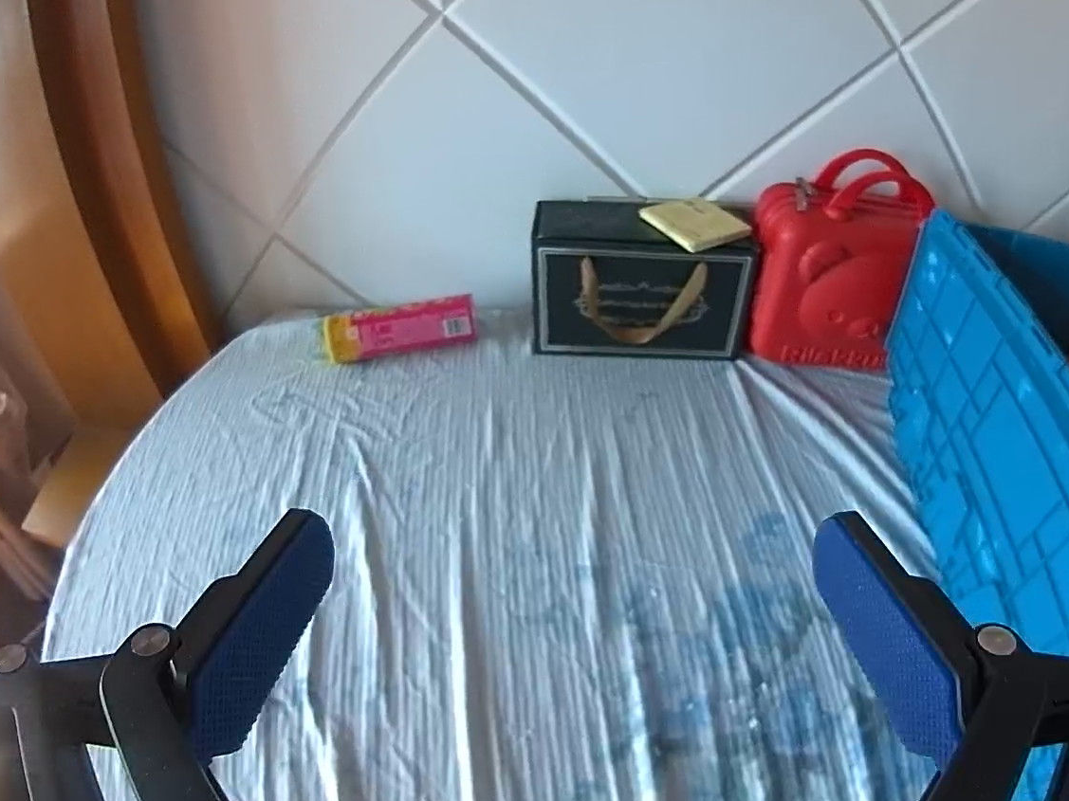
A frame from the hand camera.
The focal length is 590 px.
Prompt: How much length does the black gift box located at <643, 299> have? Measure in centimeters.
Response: 28.3 cm.

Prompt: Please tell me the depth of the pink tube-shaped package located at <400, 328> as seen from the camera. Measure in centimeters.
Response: 77.3 cm.

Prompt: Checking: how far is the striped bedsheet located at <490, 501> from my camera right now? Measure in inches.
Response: 24.4 in.

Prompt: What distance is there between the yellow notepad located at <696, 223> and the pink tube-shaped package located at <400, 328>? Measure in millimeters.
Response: 416 mm.

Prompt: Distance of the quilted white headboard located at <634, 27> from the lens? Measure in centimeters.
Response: 64.7 cm.

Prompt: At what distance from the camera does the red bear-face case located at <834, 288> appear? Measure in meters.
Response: 0.677 m.

